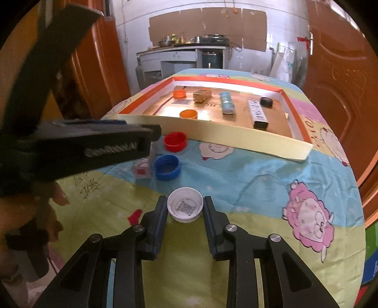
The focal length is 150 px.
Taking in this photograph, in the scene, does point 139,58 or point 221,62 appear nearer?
point 221,62

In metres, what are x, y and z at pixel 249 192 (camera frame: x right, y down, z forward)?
(0.065, 0.031, 0.137)

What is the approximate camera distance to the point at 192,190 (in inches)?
4.81

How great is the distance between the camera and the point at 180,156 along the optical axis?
0.182 m

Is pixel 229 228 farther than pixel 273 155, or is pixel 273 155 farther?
pixel 273 155

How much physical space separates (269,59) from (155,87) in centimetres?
201.9

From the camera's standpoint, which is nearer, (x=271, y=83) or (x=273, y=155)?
(x=273, y=155)

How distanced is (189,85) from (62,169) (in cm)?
38.4

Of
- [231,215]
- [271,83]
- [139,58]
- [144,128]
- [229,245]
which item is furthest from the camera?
[139,58]

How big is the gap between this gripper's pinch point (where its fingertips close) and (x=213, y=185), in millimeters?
34

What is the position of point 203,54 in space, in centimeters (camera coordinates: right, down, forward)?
(21.5, -131.3, 141.9)

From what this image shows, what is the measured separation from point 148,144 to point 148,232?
5.5 centimetres

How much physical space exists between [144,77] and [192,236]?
2298 millimetres

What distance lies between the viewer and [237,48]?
1.443 metres

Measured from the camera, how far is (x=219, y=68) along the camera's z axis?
58.30 inches

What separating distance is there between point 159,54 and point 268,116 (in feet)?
6.145

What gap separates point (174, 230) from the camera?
11.9 centimetres

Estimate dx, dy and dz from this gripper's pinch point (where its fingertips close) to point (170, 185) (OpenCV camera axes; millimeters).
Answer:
(-18, -11, 23)

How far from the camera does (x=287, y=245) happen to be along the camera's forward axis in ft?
0.180

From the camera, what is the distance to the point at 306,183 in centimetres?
13.1

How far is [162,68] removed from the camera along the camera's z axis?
5.467ft

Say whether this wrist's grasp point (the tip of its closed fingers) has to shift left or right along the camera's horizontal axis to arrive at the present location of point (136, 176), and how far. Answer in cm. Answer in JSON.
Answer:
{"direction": "left", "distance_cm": 5.9}

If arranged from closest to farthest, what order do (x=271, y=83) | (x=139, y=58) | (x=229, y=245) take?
(x=229, y=245), (x=271, y=83), (x=139, y=58)

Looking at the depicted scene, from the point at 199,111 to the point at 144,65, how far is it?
2017 mm

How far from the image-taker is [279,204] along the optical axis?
12.2 centimetres

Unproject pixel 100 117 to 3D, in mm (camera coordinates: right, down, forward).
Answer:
(-213, -110, 304)

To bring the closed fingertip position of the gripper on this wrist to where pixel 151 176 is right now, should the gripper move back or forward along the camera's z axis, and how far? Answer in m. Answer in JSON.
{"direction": "forward", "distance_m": 0.033}
